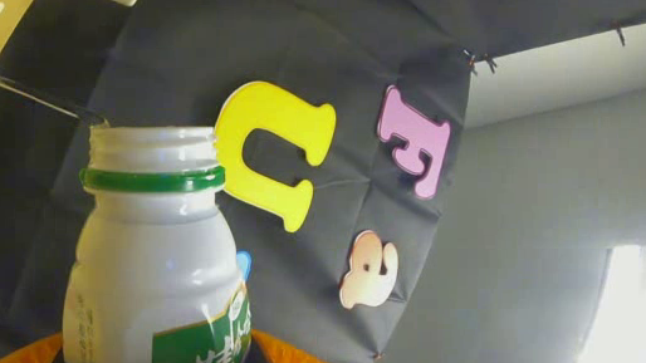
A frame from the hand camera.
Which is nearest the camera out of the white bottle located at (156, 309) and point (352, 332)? white bottle located at (156, 309)
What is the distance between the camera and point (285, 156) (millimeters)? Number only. 910
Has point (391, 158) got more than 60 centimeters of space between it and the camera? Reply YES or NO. YES
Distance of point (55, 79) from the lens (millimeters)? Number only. 582
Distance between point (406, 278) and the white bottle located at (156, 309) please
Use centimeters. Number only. 120.6
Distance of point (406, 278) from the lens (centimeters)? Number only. 121.8
